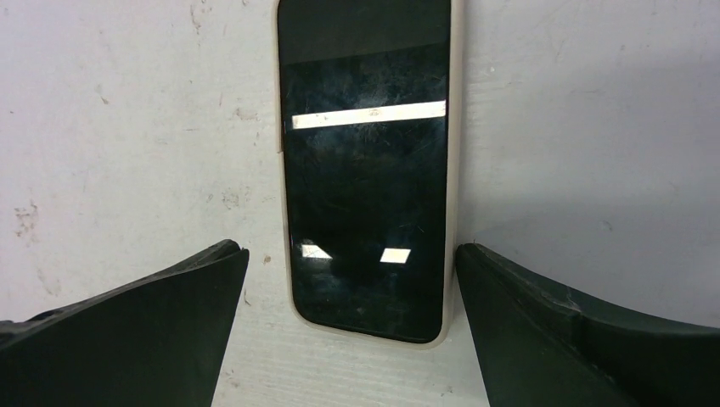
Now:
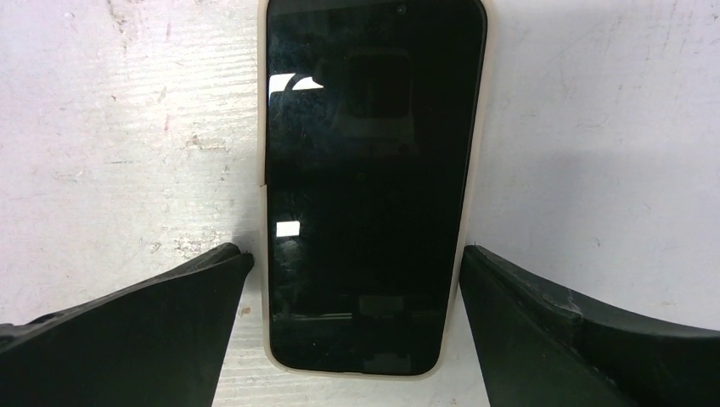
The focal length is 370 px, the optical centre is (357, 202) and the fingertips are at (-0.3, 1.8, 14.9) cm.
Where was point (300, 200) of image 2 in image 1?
[310, 166]
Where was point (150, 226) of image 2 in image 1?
[207, 180]
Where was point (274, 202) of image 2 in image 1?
[289, 166]
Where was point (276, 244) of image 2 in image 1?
[293, 203]
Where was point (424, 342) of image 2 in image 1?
[424, 310]
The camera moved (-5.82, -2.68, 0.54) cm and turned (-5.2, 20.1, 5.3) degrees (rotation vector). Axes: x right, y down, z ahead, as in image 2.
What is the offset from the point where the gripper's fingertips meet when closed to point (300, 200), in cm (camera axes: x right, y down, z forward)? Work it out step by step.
Same point in image 1: (310, 166)
Lens distortion: small
Corrected for the turn = (310, 166) rotated by (5.2, -20.1, -5.3) degrees = (159, 137)
Disparity in x = 159 − 300 = -141 px
Pixels from centre = 159 − 357 = -198 px
Depth = (focal length × move right − pixels from centre × move ahead) ÷ disparity = (370 × (-5.82) − (-198) × 0.54) ÷ (-141) = (-2153.4 − (-106.92)) ÷ (-141) = -2046.48 ÷ (-141) = 14.5 cm
Right of the camera = (x − centre x) × depth ÷ focal length = (300 − 357) × 14.5 ÷ 370 = -2.2 cm
Down from the camera = (y − centre y) × depth ÷ focal length = (200 − 202) × 14.5 ÷ 370 = -0.1 cm
From the fingertips = (right, down, depth) − fingertips = (-2.2, -0.1, 14.5) − (-0.3, 1.8, 14.9) = (-1.9, -1.9, -0.4) cm
Between the fingers? maybe
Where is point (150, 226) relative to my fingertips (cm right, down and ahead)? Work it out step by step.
Same point in image 1: (207, 180)
Lens distortion: small
Corrected for the turn = (207, 180) rotated by (5.2, -20.1, -5.3) degrees = (16, 161)
Disparity in x = 16 − 150 = -134 px
Pixels from centre = 16 − 357 = -341 px
Depth = (focal length × move right − pixels from centre × move ahead) ÷ disparity = (370 × (-5.82) − (-341) × 0.54) ÷ (-134) = (-2153.4 − (-184.14)) ÷ (-134) = -1969.26 ÷ (-134) = 14.7 cm
Right of the camera = (x − centre x) × depth ÷ focal length = (150 − 357) × 14.7 ÷ 370 = -8.2 cm
Down from the camera = (y − centre y) × depth ÷ focal length = (226 − 202) × 14.7 ÷ 370 = 1.0 cm
From the fingertips = (right, down, depth) − fingertips = (-8.2, 1.0, 14.7) − (-0.3, 1.8, 14.9) = (-7.9, -0.8, -0.2) cm
Between the fingers? no
